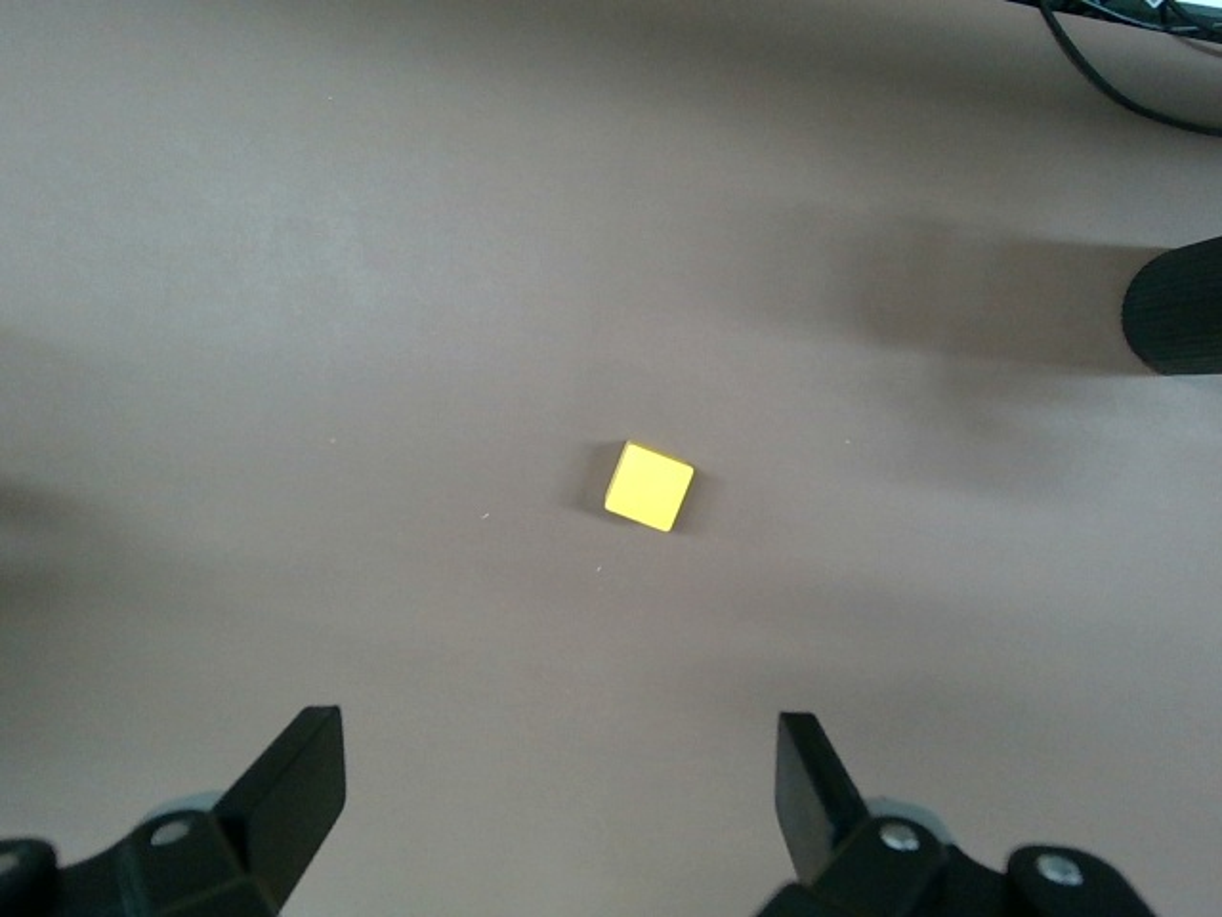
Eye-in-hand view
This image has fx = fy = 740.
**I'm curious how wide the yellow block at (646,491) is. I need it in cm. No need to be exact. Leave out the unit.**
5

